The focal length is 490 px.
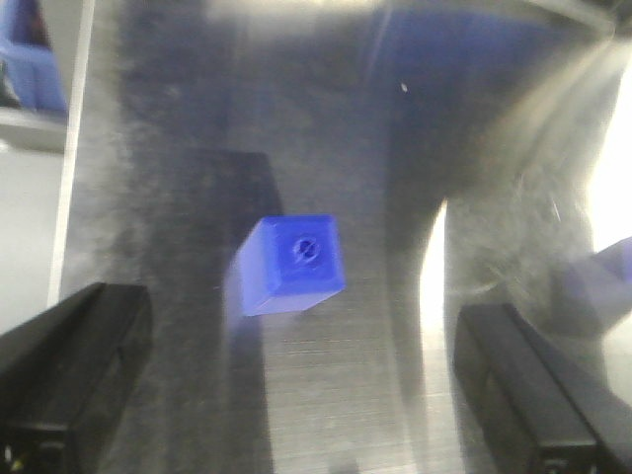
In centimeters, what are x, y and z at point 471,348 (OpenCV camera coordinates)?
(3.6, 2.9, 10.4)

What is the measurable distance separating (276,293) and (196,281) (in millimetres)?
76

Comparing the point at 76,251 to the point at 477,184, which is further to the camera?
the point at 477,184

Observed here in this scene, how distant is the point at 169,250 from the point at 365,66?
23.3 centimetres

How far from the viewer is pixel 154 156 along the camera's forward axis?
1.078ft

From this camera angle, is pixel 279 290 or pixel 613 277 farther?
pixel 613 277

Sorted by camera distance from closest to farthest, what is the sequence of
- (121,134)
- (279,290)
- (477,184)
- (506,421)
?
(506,421)
(279,290)
(121,134)
(477,184)

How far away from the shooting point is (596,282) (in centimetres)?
41.7

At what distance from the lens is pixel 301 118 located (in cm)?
38.0

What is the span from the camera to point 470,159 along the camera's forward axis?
16.51 inches

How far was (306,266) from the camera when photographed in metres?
0.257

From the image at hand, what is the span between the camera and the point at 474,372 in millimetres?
103

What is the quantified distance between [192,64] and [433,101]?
209 mm

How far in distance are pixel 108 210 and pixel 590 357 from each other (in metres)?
0.377

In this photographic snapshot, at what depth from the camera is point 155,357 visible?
0.932 ft

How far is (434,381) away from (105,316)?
0.931ft

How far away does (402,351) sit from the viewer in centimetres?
33.6

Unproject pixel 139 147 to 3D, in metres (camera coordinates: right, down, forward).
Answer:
(-0.109, -0.045, 0.328)

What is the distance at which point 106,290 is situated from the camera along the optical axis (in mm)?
109

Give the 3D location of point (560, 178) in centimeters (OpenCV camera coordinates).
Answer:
(23.5, -3.3, 44.7)

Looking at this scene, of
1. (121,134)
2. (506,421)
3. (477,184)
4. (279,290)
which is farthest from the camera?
(477,184)

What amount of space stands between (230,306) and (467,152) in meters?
0.246

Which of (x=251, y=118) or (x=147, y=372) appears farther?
(x=251, y=118)
